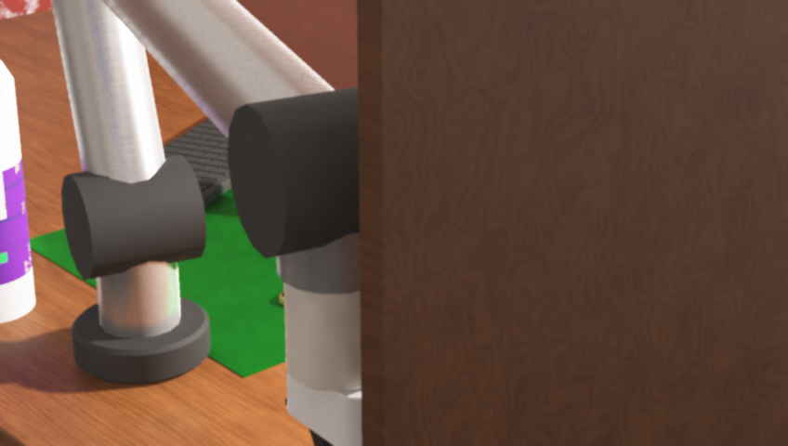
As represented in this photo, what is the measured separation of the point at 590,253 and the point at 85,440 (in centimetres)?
53.8

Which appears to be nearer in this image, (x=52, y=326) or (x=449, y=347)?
(x=449, y=347)

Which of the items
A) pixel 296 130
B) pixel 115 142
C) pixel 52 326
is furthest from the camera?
pixel 52 326

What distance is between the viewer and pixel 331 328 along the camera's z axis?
3.351ft

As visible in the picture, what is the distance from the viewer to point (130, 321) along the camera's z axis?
57.46 inches

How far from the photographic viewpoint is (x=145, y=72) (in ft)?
4.75

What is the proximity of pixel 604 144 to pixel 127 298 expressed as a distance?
1.924 ft

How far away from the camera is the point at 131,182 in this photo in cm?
142.2

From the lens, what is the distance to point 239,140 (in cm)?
100.8

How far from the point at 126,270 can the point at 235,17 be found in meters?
0.38

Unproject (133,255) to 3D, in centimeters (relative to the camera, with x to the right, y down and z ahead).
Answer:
(-22.9, 2.9, 142.3)

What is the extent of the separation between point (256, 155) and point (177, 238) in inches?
18.35

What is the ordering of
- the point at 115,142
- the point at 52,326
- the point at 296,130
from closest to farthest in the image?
the point at 296,130 < the point at 115,142 < the point at 52,326

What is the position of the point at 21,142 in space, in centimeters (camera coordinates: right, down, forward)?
(-47.1, -10.2, 204.5)

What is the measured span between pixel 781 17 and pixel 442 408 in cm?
36.7

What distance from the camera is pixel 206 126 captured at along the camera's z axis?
6.706ft

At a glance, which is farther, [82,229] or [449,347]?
[82,229]

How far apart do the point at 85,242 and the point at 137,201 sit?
59 mm

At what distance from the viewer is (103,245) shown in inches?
55.20

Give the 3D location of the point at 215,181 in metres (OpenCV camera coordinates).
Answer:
(-0.207, -0.048, 1.873)

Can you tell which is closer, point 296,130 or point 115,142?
point 296,130

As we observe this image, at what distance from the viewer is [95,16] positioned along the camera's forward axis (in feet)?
4.64

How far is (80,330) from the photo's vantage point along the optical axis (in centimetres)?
148.1
